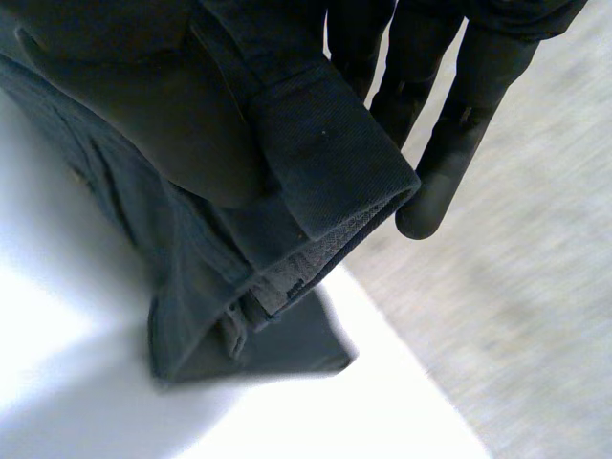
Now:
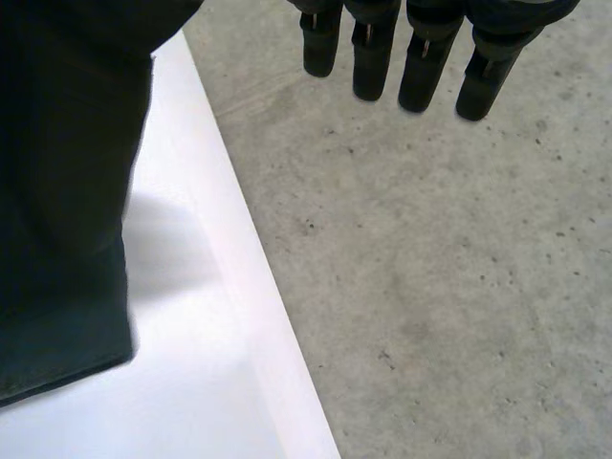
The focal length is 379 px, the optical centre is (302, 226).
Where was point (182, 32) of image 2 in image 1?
hidden
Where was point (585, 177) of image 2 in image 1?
out of view
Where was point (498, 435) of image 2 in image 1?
out of view
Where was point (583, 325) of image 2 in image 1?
out of view
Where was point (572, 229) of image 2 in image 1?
out of view
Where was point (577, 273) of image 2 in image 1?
out of view
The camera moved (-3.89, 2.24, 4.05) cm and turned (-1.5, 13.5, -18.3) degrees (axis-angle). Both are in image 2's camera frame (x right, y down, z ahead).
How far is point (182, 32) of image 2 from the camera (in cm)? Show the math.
In image 1: hidden, so can't triangulate
Depth by eye ≈ 58.0 cm
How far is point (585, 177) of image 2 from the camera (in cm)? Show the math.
In image 1: out of view, so can't triangulate
Depth by eye ≈ 46.5 cm
